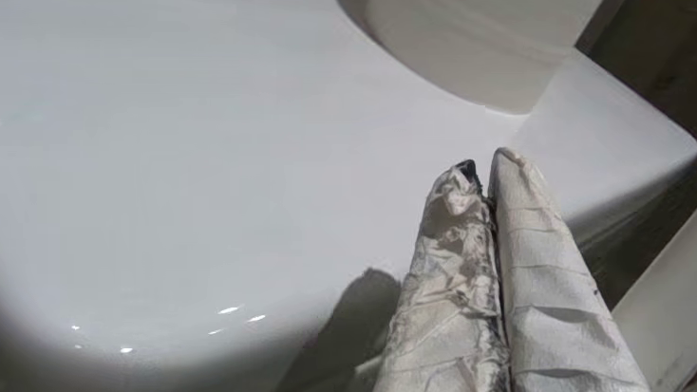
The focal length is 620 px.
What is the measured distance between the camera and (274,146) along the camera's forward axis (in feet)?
0.679

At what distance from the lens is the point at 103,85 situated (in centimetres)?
19.8

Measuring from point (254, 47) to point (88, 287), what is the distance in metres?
0.149

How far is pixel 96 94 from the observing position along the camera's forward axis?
0.193 m

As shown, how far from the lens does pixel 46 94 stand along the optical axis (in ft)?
0.606

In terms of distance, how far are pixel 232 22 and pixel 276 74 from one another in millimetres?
43

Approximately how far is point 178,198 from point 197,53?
8.9cm

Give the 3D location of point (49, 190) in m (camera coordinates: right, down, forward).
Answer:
(-0.069, -0.001, 0.155)

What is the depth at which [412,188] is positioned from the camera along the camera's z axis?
0.735 feet

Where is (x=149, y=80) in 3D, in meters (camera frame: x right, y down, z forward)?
(-0.063, -0.037, 0.209)

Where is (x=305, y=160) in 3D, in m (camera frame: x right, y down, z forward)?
(-0.014, -0.011, 0.208)

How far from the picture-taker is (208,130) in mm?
198

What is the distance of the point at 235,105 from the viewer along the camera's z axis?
218 mm

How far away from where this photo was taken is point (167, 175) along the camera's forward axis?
0.174m

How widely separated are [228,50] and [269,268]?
12.0cm

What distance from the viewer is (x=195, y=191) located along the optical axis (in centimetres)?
17.3
